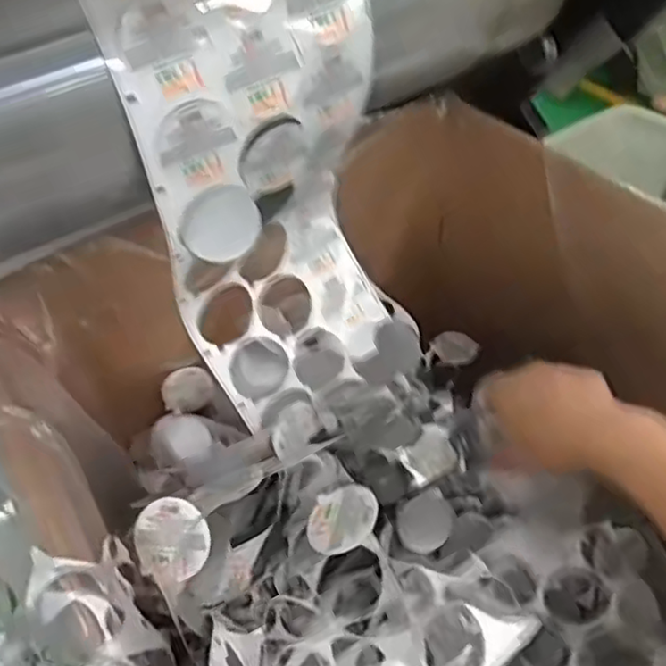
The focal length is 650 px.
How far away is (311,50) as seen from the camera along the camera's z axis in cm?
40.4

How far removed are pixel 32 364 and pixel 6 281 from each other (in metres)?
0.07

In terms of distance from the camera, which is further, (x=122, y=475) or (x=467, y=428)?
(x=122, y=475)

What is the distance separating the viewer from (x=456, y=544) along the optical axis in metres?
0.69

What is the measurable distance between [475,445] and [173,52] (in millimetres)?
381

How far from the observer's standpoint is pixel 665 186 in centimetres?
134.3

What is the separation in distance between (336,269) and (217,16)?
270 millimetres

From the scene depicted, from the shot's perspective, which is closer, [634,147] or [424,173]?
[424,173]

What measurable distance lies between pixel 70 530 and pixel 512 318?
1.577 feet

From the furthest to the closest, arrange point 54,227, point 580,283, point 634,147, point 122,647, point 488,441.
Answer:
point 634,147 → point 580,283 → point 488,441 → point 54,227 → point 122,647

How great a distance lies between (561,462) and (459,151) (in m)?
0.38

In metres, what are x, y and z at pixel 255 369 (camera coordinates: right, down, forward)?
(-0.081, 0.038, 0.684)

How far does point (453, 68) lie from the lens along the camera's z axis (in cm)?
67.8

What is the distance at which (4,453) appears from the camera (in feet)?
1.40

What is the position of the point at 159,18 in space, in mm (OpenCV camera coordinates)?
(-95, -172, 356)

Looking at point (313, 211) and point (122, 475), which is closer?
point (313, 211)

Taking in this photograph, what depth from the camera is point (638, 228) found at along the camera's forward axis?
0.58m

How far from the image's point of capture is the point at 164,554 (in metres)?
0.44

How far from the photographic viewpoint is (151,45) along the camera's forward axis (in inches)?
13.99

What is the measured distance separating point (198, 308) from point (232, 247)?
0.08 m

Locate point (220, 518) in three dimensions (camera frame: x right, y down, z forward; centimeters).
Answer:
(-8.1, 13.3, 47.2)

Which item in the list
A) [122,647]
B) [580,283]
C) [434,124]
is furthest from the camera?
[434,124]

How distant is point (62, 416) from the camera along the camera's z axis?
0.55 meters
